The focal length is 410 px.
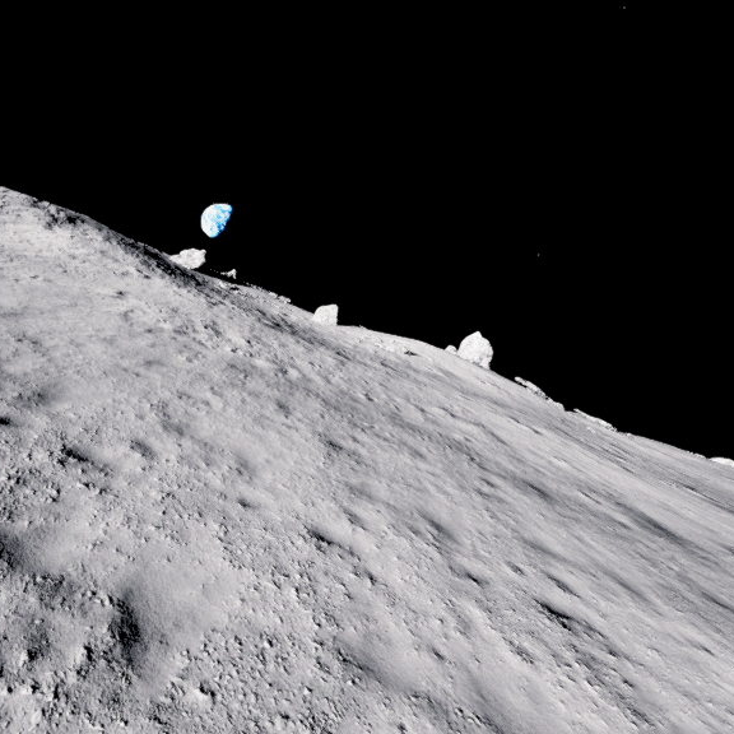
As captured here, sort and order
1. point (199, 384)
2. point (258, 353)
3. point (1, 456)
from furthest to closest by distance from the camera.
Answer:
point (258, 353), point (199, 384), point (1, 456)

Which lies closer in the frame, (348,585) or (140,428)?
(348,585)

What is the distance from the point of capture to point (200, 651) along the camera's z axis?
4.00 meters

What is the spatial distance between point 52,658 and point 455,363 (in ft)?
113

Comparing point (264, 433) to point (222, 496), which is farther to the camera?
point (264, 433)

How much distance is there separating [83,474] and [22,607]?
2.47m

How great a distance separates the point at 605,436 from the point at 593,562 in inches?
1086

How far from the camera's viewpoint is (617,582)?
8645mm

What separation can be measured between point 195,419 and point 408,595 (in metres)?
5.95

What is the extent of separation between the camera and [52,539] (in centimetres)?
463

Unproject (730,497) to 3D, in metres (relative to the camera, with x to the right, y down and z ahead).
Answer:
(21.41, 7.73, 24.81)

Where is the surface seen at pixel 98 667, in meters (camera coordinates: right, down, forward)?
(-2.36, 2.64, 3.50)

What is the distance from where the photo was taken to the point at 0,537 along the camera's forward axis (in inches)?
173

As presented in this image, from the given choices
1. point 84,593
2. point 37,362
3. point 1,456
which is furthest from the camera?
point 37,362

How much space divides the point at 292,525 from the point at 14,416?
5.06 m

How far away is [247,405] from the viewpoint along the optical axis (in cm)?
1126

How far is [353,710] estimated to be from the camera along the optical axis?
401 cm

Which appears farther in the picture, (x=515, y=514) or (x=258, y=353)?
(x=258, y=353)

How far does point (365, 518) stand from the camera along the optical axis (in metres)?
7.70

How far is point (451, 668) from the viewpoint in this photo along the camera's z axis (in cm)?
500

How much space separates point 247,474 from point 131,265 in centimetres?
2628

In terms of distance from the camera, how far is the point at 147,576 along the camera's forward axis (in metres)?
4.62

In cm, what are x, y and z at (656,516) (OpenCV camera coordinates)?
(990, 514, 1431)
